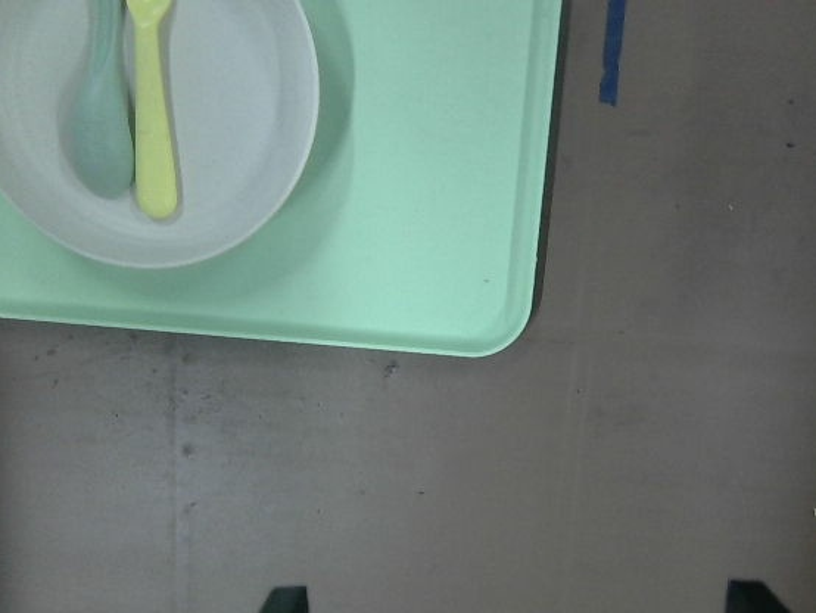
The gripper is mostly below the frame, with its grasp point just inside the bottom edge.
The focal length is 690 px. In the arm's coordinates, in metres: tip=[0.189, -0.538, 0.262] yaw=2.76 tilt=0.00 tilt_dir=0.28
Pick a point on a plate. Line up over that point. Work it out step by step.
Plate: at (242, 58)
Going straight down, the gripper lands at: (484, 398)
Offset right in the picture ≈ -0.133 m
Offset up in the picture ≈ 0.201 m
Picture right, in the arm's axes = (cos(yaw), sin(yaw)) = (cos(2.76), sin(2.76)) = (-0.928, 0.372)
Picture up, in the arm's axes = (-sin(yaw), cos(yaw)) = (-0.372, -0.928)
Move = offset right · picture right + offset up · picture up = -0.133 · (-0.928, 0.372) + 0.201 · (-0.372, -0.928) = (0.049, -0.236) m
Target = tip + move = (0.189, -0.538) + (0.049, -0.236) = (0.238, -0.774) m
Length of the move = √(0.049² + (-0.236)²) = 0.241 m
Lined up already (within 0.02 m)? 0.241 ≥ 0.02, so no
